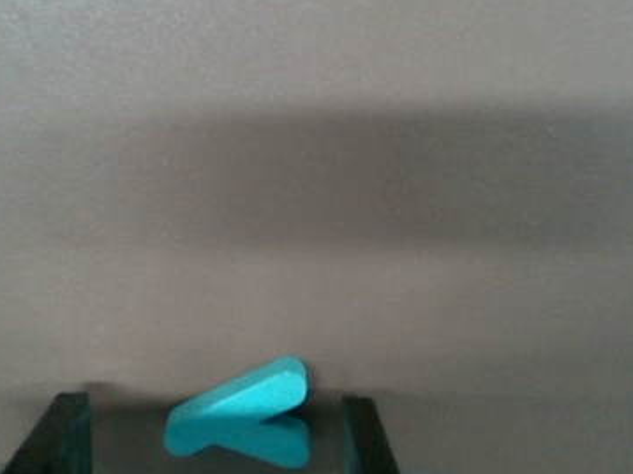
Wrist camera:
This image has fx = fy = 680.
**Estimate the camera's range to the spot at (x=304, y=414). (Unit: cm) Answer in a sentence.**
The z-distance from the camera to the spot at (x=304, y=414) is 16.2 centimeters.

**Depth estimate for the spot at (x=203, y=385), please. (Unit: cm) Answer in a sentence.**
From where the picture was taken, the spot at (x=203, y=385) is about 16.0 centimeters away.

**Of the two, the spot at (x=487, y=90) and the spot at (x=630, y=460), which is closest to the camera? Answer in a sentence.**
In the comparison between the spot at (x=487, y=90) and the spot at (x=630, y=460), the closer to the camera is the spot at (x=487, y=90).

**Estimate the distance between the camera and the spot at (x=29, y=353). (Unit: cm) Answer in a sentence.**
The depth of the spot at (x=29, y=353) is 15.6 centimeters.

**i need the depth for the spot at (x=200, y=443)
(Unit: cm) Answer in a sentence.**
From the lens, the spot at (x=200, y=443) is about 15.3 centimeters away.

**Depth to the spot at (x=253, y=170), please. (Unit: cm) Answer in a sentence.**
Relative to the camera, the spot at (x=253, y=170) sits at a depth of 14.7 centimeters.

